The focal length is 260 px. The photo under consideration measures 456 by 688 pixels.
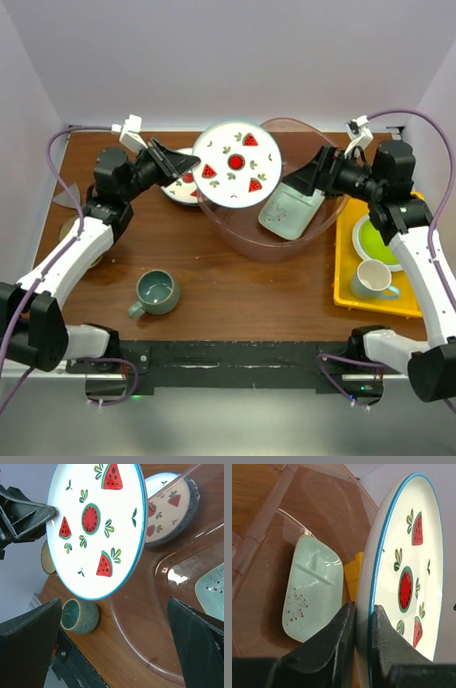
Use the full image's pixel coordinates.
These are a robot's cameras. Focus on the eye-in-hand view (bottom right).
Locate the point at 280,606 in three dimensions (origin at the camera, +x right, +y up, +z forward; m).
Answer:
(-0.109, -0.053, 0.470)

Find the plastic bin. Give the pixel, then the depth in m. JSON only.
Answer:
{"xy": [248, 532], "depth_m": 0.278}

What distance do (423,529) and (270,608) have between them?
30.5 cm

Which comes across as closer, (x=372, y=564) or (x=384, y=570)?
(x=372, y=564)

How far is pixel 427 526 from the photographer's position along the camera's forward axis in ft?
0.841

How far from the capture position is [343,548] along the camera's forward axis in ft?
2.053

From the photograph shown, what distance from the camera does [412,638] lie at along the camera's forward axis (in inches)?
9.92

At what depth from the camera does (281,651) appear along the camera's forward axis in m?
0.442

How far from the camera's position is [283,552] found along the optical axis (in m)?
0.516

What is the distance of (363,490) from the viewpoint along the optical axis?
511 millimetres

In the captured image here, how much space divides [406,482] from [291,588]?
351mm

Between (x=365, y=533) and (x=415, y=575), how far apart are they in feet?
1.185

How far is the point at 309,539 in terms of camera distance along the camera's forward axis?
1.777 feet

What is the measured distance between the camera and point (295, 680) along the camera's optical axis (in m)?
0.044

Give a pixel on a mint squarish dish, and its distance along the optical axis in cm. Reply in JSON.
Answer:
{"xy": [313, 588], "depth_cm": 52.9}

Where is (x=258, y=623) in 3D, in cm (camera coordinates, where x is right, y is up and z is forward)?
(-13.3, -7.5, 42.9)

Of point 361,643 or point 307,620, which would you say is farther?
point 307,620

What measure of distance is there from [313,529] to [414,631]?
411 mm

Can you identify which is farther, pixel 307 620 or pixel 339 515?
pixel 339 515
